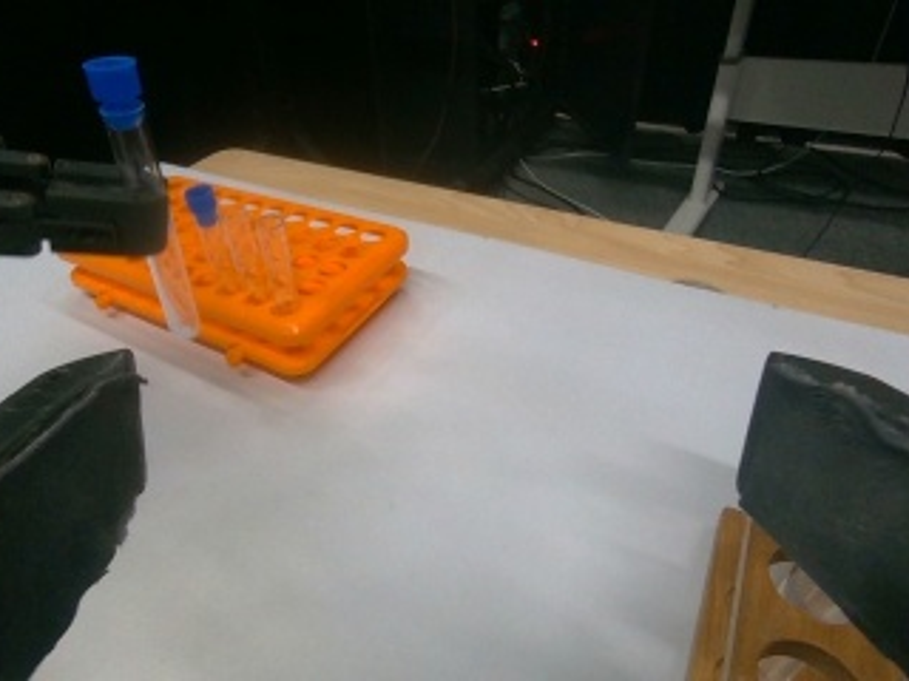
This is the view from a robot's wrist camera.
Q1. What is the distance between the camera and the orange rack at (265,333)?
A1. 35 cm.

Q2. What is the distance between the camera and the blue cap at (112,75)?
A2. 20 cm.

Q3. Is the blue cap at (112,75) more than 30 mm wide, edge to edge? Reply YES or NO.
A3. NO.

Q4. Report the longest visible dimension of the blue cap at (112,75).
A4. 2 cm.

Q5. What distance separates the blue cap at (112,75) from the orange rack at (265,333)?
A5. 18 cm.

